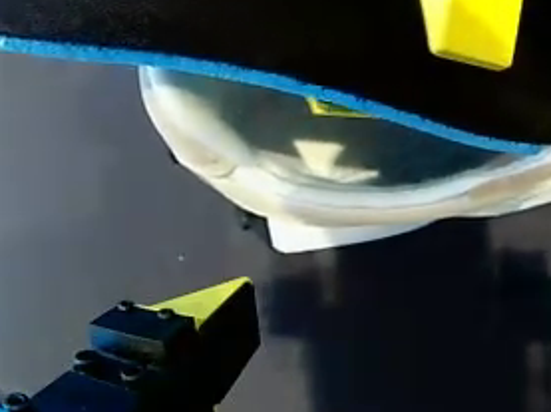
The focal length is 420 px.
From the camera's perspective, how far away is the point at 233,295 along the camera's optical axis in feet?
0.37

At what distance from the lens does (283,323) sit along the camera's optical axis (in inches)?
7.78

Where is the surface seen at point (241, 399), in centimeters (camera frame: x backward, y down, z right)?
(-20.1, 9.8, -2.3)

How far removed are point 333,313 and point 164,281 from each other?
0.09 metres

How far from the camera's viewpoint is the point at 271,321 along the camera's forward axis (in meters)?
0.20

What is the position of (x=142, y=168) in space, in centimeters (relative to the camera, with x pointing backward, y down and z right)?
(-22.9, -1.8, -7.6)

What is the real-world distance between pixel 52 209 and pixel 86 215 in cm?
3.4

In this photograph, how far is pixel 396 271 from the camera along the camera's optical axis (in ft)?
0.60

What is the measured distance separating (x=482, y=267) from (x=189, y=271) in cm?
14.2

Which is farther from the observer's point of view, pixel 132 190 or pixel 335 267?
pixel 132 190

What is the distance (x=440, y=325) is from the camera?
176 mm

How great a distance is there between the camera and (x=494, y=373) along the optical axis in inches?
6.54

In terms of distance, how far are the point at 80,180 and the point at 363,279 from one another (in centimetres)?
17.6

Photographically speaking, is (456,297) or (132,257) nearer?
(456,297)

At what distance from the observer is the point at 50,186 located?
25.2 centimetres

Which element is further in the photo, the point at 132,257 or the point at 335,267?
the point at 132,257

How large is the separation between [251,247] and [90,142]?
124 millimetres

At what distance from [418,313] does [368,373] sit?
0.04m

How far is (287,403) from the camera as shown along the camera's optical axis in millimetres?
195

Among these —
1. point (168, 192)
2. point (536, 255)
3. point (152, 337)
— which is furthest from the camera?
point (168, 192)

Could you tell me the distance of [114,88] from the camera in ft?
0.79

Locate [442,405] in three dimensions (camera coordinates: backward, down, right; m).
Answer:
(-0.172, 0.097, 0.070)

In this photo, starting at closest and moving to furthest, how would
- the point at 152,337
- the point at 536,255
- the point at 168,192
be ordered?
1. the point at 152,337
2. the point at 536,255
3. the point at 168,192
